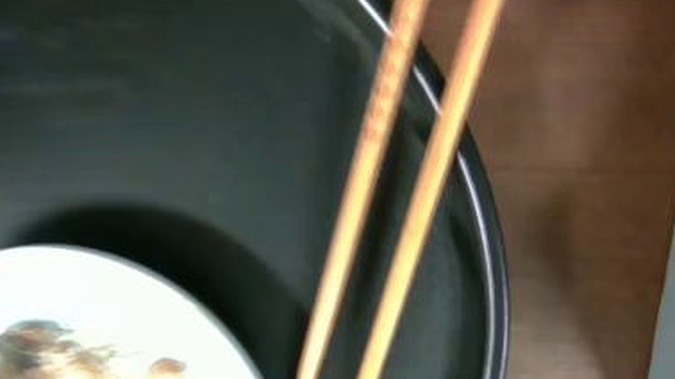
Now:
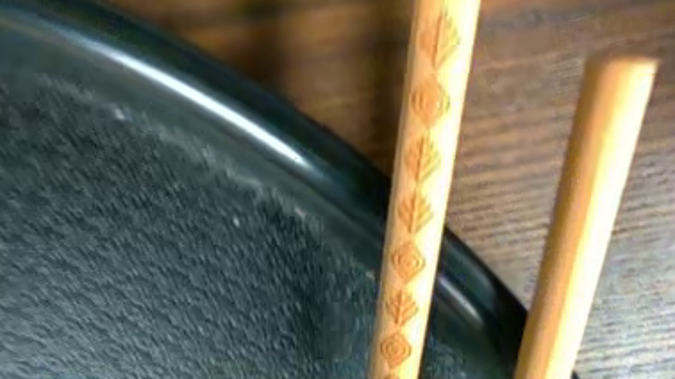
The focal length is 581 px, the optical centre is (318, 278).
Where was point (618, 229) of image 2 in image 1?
[519, 90]
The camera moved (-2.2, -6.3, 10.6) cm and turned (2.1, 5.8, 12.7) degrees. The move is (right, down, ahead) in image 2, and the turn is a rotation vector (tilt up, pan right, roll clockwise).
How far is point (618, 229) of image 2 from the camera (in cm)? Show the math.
Same point in image 1: (519, 90)
Lens distortion: small
Without the rotation = (519, 90) rotated by (-2.1, -5.8, -12.7) degrees = (412, 86)
Disparity in x = 412 − 618 = -206 px
Pixels from centre = 412 − 318 = 94 px
Depth = (focal length × move right − pixels from centre × move ahead) ÷ disparity = (581 × (-2.2) − 94 × 10.6) ÷ (-206) = (-1278.2 − 996.4) ÷ (-206) = -2274.6 ÷ (-206) = 11.0 cm
